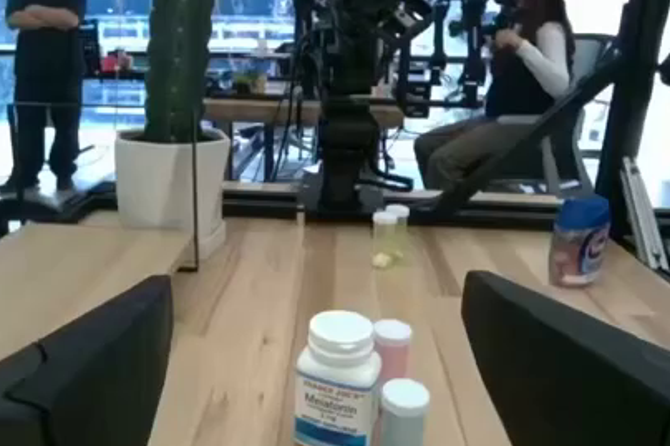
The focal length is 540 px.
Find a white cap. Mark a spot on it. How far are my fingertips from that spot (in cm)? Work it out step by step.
Where the fingertips would meet: at (318, 298), depth ≈ 11.0 cm
White cap: at (405, 395), depth ≈ 29.7 cm
Ahead = object depth − fingertip depth = 29.7 − 11.0 = 18.7 cm
Right of the fingertips ≈ 6.6 cm
Down from the fingertips ≈ 8.7 cm
Distance = √(ahead² + right² + down²) = √(18.7² + 6.6² + 8.7²) = 21.7 cm
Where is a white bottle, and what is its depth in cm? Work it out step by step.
Location: (339, 362)
Edge pixels: (297, 379), (376, 388)
Span in pixels = √((376 − 297)² + (388 − 379)²) = 80 px
Physical span ≈ 4.8 cm
Depth = focal length × physical span ÷ span in pixels = 540 × 4.8 ÷ 80 = 32.4 cm
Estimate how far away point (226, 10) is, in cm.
384.2
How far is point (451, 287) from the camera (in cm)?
56.6
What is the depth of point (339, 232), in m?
0.72
